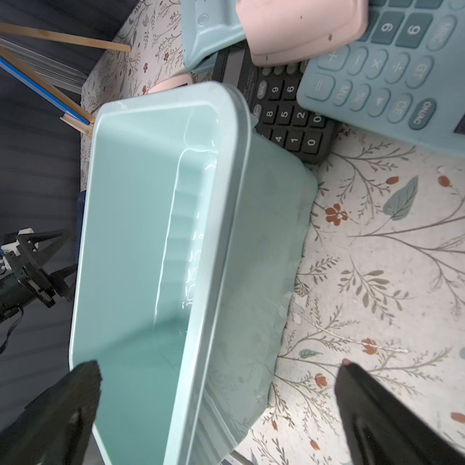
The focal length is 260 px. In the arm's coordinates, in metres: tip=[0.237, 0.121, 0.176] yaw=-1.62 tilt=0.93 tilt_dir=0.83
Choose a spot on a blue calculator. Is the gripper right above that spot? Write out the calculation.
Blue calculator: pixel (452, 73)
Spot straight below the gripper: (372, 307)
Offset right in the image ≈ 0.059 m
Offset up in the image ≈ 0.144 m
Image right, in the arm's axes = (cos(yaw), sin(yaw)) = (cos(-1.62), sin(-1.62)) = (-0.049, -0.999)
Image up, in the arm's axes = (-sin(yaw), cos(yaw)) = (0.999, -0.049)
Move = offset right × image right + offset up × image up = 0.059 × (-0.049, -0.999) + 0.144 × (0.999, -0.049) = (0.141, -0.066) m
Target = tip + move = (0.237, 0.121) + (0.141, -0.066) = (0.378, 0.055) m
Length of the move = √(0.141² + (-0.066)²) = 0.156 m
Lined up (within 0.02 m)? 0.156 ≥ 0.02, so no
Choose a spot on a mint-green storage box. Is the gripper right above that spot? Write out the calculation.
Mint-green storage box: pixel (202, 196)
Spot straight below the gripper: (372, 307)
Offset right in the image ≈ -0.199 m
Offset up in the image ≈ 0.109 m
Image right, in the arm's axes = (cos(yaw), sin(yaw)) = (cos(-1.62), sin(-1.62)) = (-0.049, -0.999)
Image up, in the arm's axes = (-sin(yaw), cos(yaw)) = (0.999, -0.049)
Move = offset right × image right + offset up × image up = -0.199 × (-0.049, -0.999) + 0.109 × (0.999, -0.049) = (0.119, 0.193) m
Target = tip + move = (0.237, 0.121) + (0.119, 0.193) = (0.356, 0.314) m
Length of the move = √(0.119² + 0.193²) = 0.227 m
Lined up (within 0.02 m)? 0.227 ≥ 0.02, so no
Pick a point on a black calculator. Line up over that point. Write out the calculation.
Black calculator: pixel (300, 130)
Spot straight below the gripper: (372, 307)
Offset right in the image ≈ -0.050 m
Offset up in the image ≈ 0.148 m
Image right, in the arm's axes = (cos(yaw), sin(yaw)) = (cos(-1.62), sin(-1.62)) = (-0.049, -0.999)
Image up, in the arm's axes = (-sin(yaw), cos(yaw)) = (0.999, -0.049)
Move = offset right × image right + offset up × image up = -0.050 × (-0.049, -0.999) + 0.148 × (0.999, -0.049) = (0.150, 0.043) m
Target = tip + move = (0.237, 0.121) + (0.150, 0.043) = (0.387, 0.164) m
Length of the move = √(0.150² + 0.043²) = 0.156 m
Lined up before moving (within 0.02 m)? 0.156 ≥ 0.02, so no
